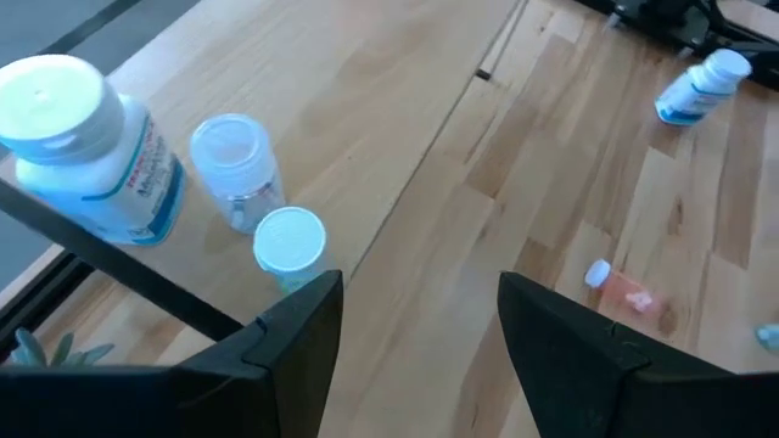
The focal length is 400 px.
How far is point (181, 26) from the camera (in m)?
0.27
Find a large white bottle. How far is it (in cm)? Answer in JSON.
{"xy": [85, 152], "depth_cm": 14.2}
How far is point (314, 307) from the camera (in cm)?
8.0
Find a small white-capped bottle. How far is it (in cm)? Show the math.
Pixel: (289, 241)
Endpoints: (259, 267), (323, 224)
Span in the image = √((323 - 259)² + (267 - 224)²) = 77 px
Real span ≈ 2.8 cm
Depth = focal length · real span / span in the image = 400 · 2.8 / 77 = 14.5 cm
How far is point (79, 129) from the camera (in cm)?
13.5
